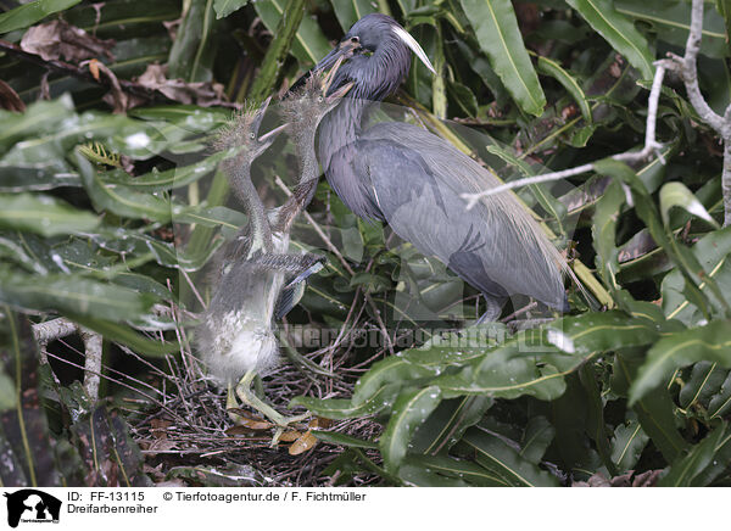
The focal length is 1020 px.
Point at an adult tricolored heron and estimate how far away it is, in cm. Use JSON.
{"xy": [427, 179], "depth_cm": 107.0}
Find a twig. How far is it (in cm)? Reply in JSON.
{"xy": [586, 168], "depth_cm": 86.0}
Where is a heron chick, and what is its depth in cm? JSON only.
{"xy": [262, 255], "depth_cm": 105.7}
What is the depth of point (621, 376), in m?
0.987
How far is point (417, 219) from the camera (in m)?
1.072
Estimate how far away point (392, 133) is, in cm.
110.6
